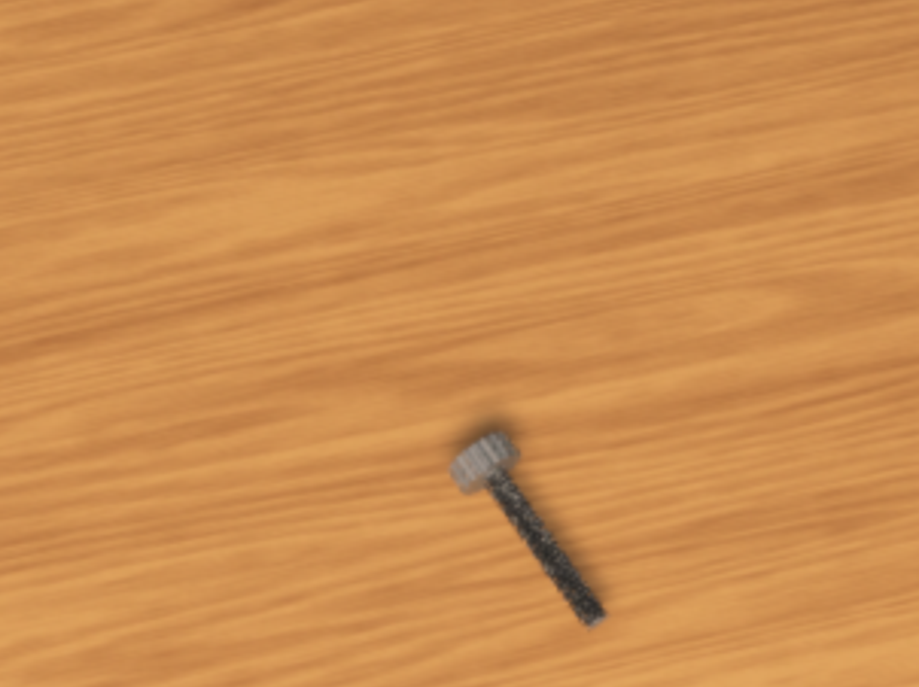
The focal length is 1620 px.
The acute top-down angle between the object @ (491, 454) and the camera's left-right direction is 56 deg.
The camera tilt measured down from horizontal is 68 deg.
